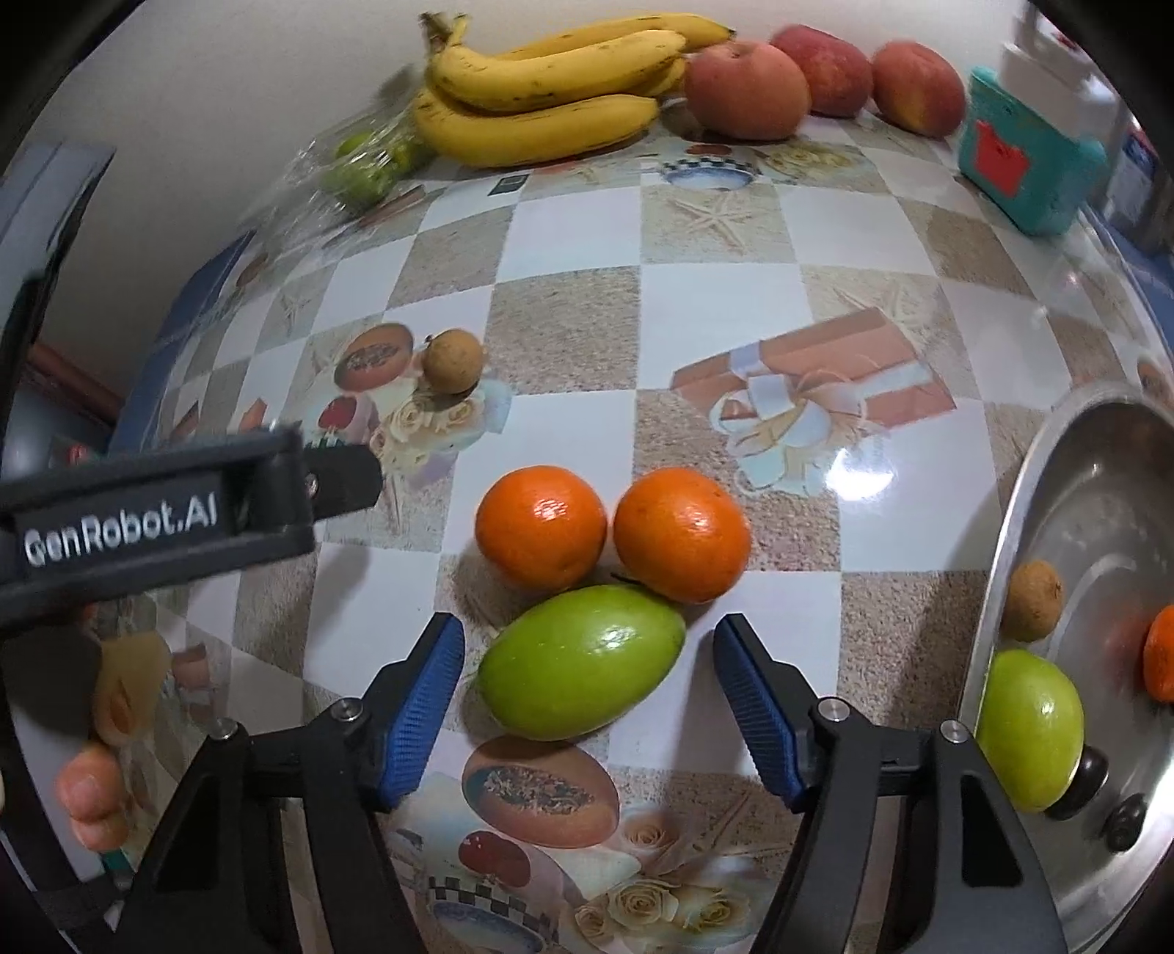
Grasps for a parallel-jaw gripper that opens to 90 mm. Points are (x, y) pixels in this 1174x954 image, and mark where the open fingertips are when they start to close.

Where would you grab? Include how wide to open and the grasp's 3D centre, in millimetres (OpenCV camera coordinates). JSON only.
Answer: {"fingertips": [[420, 413], [507, 332]], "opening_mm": 48, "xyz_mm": [-48, -53, 169]}

